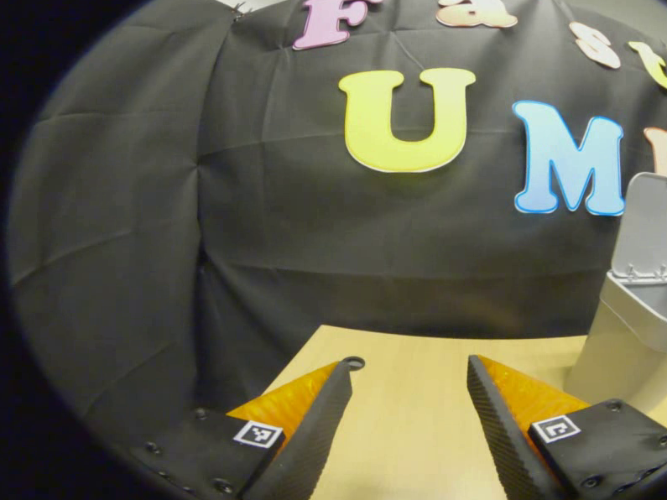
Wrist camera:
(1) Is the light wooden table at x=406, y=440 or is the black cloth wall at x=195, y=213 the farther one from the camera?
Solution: The black cloth wall.
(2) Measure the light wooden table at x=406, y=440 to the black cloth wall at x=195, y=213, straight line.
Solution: 89 cm.
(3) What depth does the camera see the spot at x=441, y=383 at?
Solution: 44 cm.
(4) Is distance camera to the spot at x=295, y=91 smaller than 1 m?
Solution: Yes.
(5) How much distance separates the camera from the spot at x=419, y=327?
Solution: 64 cm.
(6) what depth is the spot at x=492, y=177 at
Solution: 49 cm.
